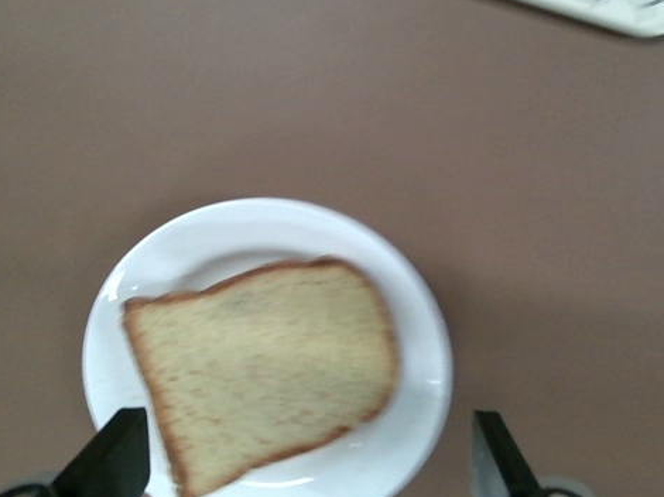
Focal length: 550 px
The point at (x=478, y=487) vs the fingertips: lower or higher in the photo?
lower
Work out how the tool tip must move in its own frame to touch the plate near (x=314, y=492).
left: 12 mm, down: 141 mm, forward: 184 mm
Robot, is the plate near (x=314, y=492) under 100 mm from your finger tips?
no
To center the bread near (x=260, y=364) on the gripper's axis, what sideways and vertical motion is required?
left: 39 mm, down: 37 mm
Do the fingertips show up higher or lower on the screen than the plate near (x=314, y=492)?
higher
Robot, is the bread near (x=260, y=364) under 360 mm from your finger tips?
yes
